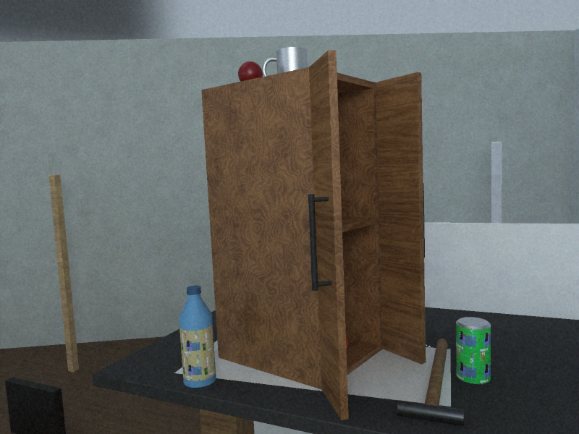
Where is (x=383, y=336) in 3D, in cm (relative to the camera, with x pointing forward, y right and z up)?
(110.9, 22.9, -29.0)

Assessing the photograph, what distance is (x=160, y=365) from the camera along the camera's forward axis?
3.562 feet

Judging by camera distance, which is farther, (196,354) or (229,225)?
(229,225)

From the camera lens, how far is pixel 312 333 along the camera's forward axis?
93.0cm

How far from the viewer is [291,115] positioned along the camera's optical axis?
35.53 inches

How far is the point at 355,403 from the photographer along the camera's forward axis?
0.87 metres

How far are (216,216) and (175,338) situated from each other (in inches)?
16.40

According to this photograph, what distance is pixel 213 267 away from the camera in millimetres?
1090

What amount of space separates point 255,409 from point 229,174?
49.2 cm

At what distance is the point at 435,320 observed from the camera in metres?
1.31

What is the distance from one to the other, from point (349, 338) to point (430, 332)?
23.2cm

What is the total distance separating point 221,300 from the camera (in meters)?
1.09

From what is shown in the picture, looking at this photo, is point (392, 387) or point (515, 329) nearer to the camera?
point (392, 387)

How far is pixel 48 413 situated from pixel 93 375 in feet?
5.61

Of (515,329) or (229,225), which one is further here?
(515,329)

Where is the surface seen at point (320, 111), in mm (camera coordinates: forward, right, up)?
(808, 54, 187)

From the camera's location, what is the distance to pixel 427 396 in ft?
2.75
